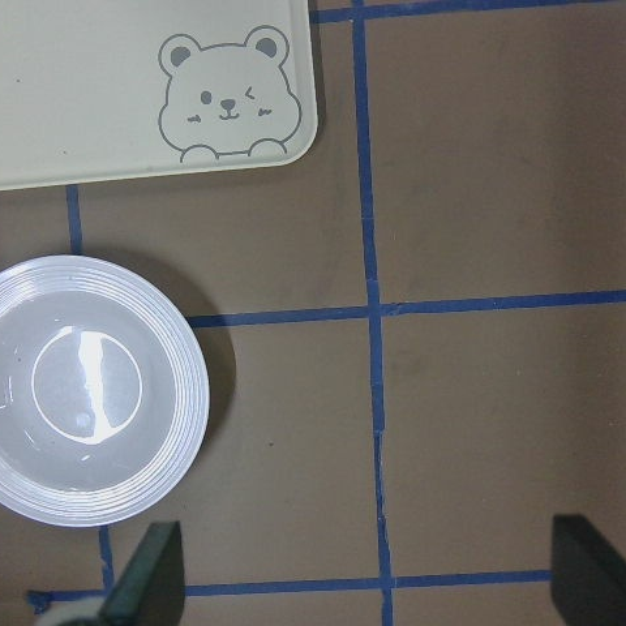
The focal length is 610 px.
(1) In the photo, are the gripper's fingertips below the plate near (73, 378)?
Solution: Yes.
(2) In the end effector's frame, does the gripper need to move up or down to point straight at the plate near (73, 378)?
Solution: It's down.
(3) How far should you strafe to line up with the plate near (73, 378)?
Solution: Best guess: 22.1 centimetres left.
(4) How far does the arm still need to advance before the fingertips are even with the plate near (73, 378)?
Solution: About 35.3 centimetres along the axis.
